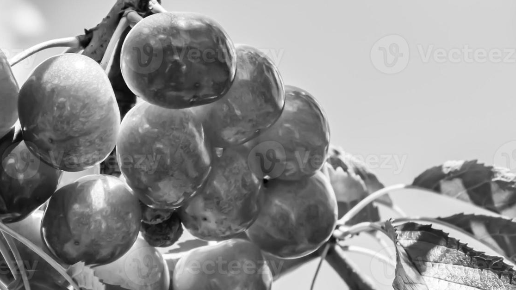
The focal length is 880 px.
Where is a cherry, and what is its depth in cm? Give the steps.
Position in the image: (70, 112)
Edges: (59, 56), (79, 170)
Size in pixels = sqrt((79 - 59)**2 + (170 - 56)**2) = 116 px
True size ~ 2.1 cm
Depth = focal length * true size / size in pixels = 880 * 2.1 / 116 = 15.9 cm
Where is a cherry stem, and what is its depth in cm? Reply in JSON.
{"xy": [48, 262], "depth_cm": 16.0}
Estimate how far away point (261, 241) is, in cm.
18.9
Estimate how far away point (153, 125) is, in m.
0.165
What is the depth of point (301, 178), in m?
0.188
